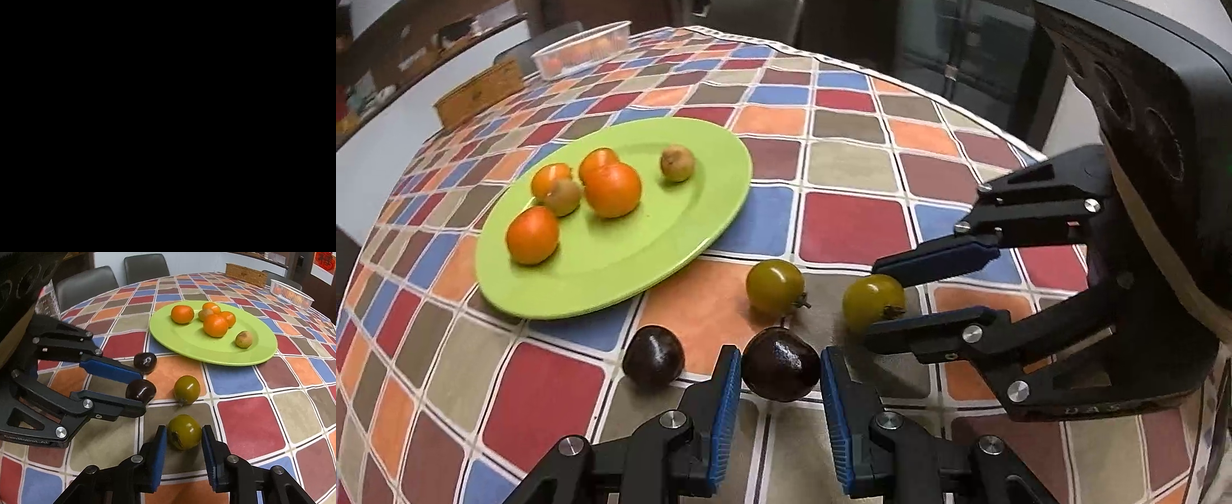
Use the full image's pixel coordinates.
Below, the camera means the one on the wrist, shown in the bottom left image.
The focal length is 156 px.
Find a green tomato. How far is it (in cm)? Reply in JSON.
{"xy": [184, 432], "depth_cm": 11.4}
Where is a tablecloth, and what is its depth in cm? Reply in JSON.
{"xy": [252, 423], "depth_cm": 14.8}
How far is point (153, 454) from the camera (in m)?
0.084
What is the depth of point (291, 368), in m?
0.212
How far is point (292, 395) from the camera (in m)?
0.175
